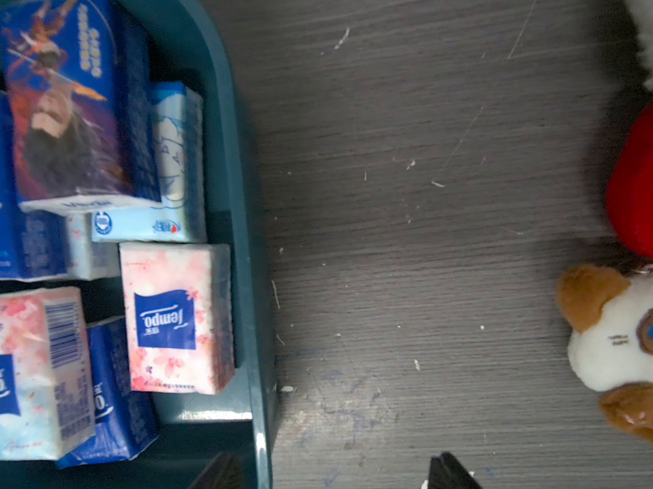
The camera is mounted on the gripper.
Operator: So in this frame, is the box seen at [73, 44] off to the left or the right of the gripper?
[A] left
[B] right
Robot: [A] left
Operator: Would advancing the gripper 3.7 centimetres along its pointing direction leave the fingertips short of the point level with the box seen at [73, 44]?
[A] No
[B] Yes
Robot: [B] Yes
